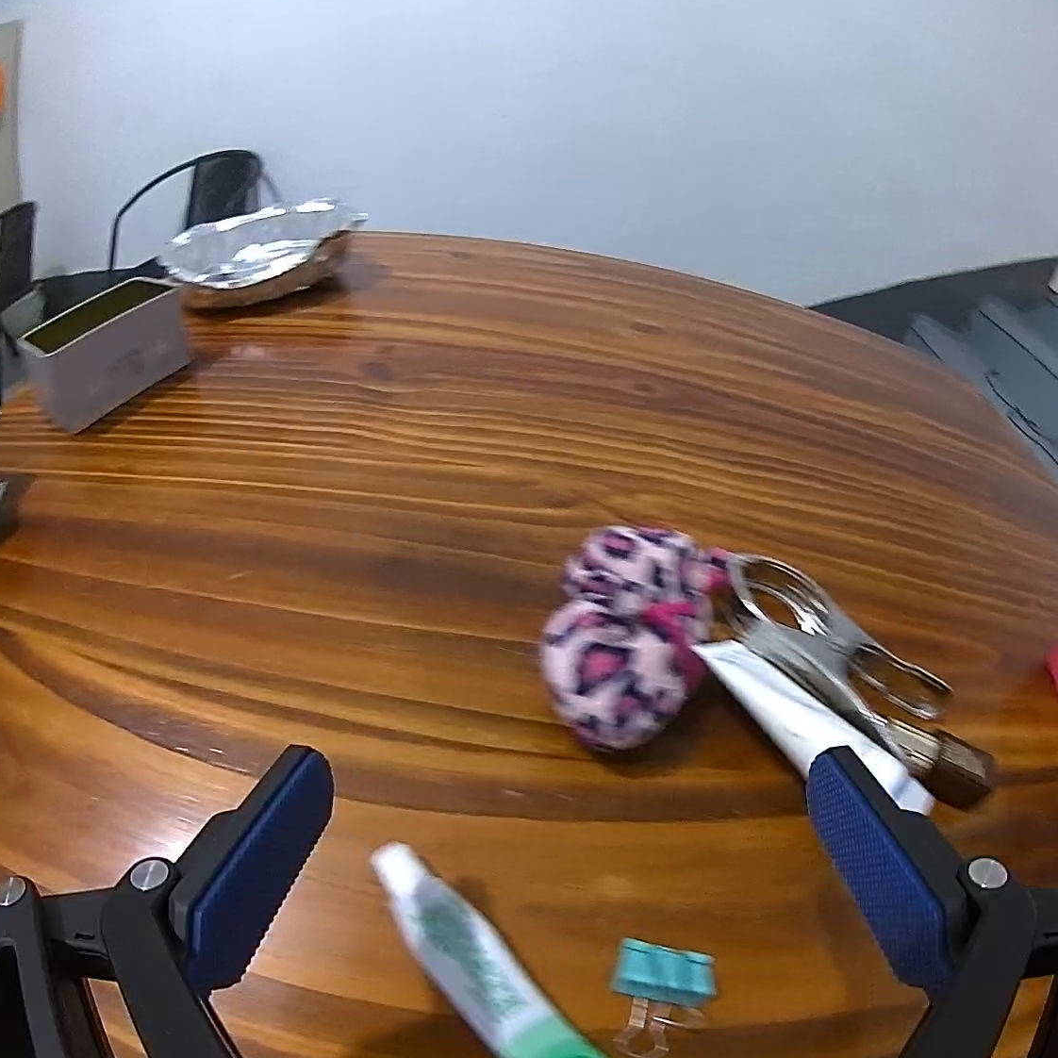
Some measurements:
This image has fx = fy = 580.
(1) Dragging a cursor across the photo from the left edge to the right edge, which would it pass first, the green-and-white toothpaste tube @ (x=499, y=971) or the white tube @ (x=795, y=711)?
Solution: the green-and-white toothpaste tube
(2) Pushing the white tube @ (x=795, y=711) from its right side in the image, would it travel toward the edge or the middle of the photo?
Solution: the middle
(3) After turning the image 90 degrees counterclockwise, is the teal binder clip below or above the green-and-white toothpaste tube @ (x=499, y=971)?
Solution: above
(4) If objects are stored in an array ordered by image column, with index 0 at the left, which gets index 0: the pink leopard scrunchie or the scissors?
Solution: the pink leopard scrunchie
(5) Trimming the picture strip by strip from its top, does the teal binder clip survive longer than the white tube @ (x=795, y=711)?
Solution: yes
